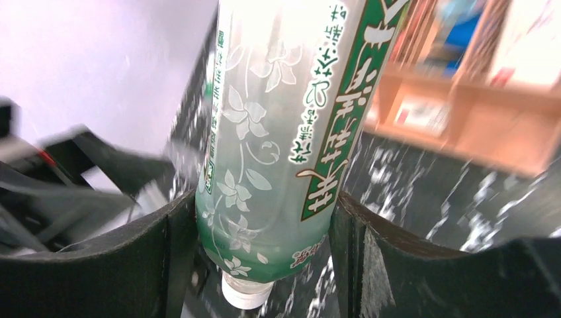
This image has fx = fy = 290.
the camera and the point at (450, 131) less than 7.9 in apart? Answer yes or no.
no
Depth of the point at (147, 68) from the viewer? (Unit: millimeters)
about 722 mm
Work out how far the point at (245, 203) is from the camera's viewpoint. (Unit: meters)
about 0.097 m
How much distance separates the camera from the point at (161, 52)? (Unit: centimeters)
about 72.3 cm
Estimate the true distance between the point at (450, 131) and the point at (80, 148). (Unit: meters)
about 0.411 m
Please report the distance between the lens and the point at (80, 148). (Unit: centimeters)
about 32.7 cm
